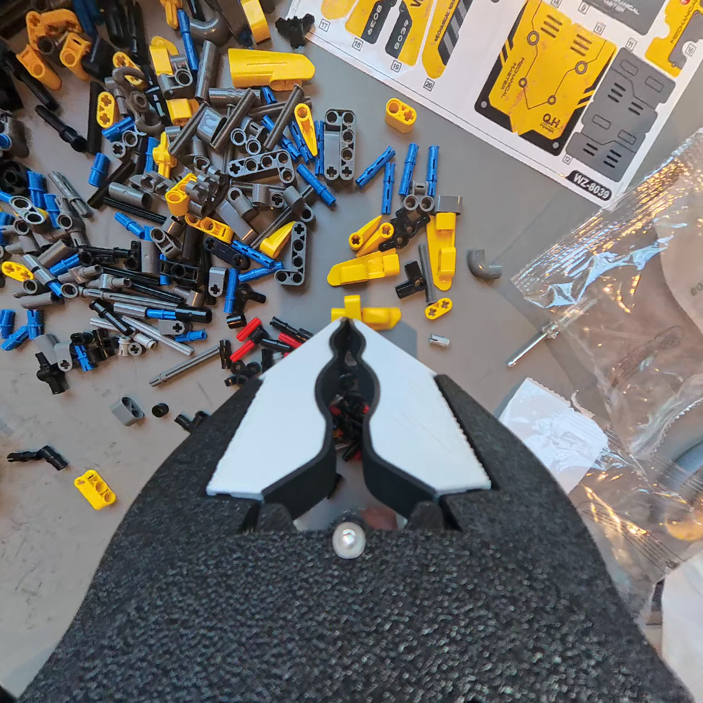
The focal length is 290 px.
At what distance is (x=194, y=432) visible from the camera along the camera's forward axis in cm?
7.7

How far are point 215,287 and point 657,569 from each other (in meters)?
0.27

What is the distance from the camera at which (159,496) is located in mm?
62

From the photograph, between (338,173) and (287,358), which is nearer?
(287,358)

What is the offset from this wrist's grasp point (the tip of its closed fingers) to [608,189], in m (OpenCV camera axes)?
(0.138, -0.072, 0.005)

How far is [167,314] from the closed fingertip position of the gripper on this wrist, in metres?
0.10

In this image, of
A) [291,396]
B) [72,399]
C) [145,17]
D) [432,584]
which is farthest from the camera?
[72,399]

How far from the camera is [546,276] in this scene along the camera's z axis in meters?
0.13

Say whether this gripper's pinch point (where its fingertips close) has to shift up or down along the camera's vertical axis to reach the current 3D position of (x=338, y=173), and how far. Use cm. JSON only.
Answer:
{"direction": "up", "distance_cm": 7.4}

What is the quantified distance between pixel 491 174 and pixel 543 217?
1.45 inches

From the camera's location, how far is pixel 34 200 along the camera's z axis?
0.480 ft

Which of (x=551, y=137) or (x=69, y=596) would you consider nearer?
(x=551, y=137)

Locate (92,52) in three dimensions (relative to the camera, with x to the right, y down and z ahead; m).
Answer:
(-0.118, -0.137, 0.135)

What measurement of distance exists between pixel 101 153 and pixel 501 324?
22.5 cm

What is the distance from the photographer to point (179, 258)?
15.6 centimetres

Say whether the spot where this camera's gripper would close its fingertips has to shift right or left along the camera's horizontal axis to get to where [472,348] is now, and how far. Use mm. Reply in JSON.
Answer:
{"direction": "right", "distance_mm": 71}

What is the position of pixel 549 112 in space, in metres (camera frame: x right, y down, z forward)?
(0.101, -0.122, 0.150)

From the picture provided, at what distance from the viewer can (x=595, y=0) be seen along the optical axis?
0.467 ft

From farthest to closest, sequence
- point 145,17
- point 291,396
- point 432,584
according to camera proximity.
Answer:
point 145,17
point 291,396
point 432,584

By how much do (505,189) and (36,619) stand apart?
0.39 m

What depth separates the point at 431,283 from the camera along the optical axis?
0.519 feet

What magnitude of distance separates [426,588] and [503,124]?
0.648 feet

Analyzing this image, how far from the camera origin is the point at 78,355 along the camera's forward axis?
0.527 feet

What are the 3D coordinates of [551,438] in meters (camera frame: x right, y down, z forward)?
(0.108, 0.047, 0.159)

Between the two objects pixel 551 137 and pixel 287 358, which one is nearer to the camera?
pixel 287 358

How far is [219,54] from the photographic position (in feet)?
0.46

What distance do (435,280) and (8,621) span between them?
34.5cm
